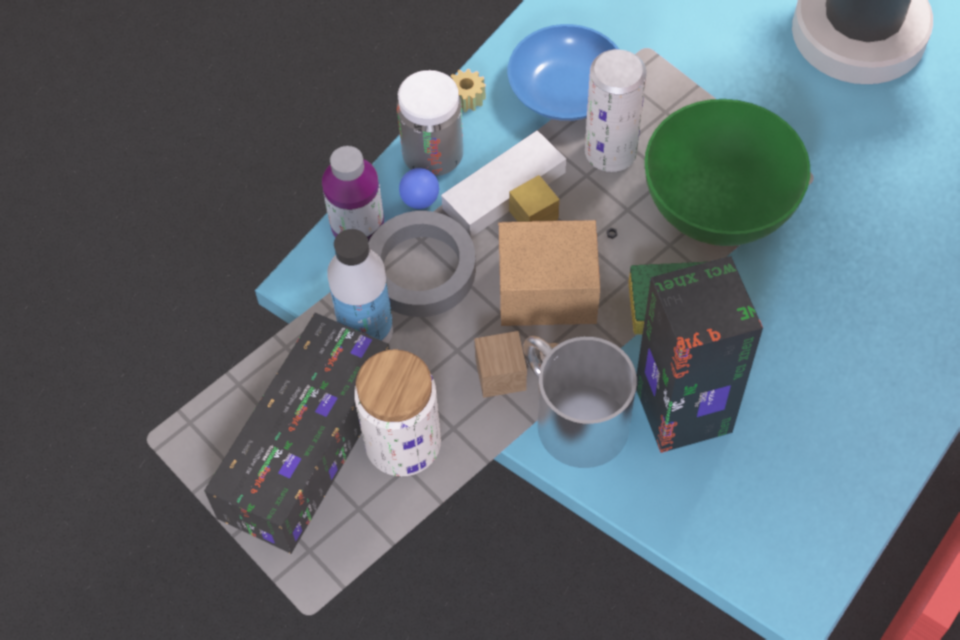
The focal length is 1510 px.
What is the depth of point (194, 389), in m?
2.19
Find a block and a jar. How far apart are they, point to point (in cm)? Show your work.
Block: at (500, 364), depth ≈ 136.8 cm
Jar: at (430, 122), depth ≈ 144.0 cm
Offset across the image ≈ 23.8 cm
Depth offset = 144.0 - 136.8 = 7.2 cm
Distance = sqrt(offset across the image^2 + depth offset^2) = sqrt(23.8^2 + 7.2^2) = 24.9 cm
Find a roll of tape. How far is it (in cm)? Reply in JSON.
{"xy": [437, 231], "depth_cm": 147.1}
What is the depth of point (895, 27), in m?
1.54
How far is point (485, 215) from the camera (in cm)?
147.1
